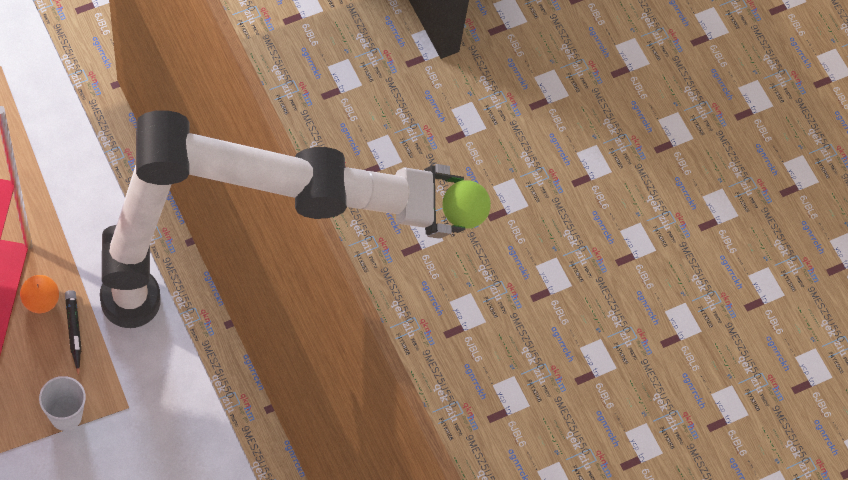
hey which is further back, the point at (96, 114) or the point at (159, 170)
The point at (96, 114).

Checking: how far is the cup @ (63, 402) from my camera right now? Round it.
~340 cm.

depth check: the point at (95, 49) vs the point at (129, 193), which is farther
The point at (95, 49).

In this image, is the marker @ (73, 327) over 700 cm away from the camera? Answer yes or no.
No.

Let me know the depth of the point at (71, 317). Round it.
~345 cm.

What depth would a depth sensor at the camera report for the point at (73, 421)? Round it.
~334 cm.

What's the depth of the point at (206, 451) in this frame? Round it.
~339 cm.

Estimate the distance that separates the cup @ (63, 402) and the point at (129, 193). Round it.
~46 cm.

